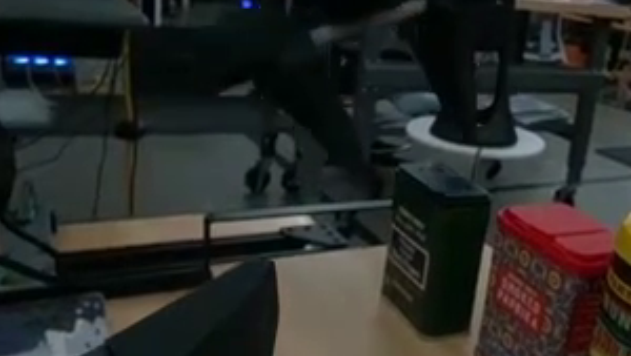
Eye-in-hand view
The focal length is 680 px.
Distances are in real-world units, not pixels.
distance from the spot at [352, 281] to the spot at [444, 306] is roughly 7.8 cm
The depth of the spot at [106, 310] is 63.9 cm.
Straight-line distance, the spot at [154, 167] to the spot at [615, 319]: 312.2 cm.
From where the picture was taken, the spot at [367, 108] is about 258.6 cm away.
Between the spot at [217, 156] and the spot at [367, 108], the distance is 110.4 cm.
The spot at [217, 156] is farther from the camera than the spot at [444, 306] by 309.0 cm.
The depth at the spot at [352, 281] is 42.3 cm.
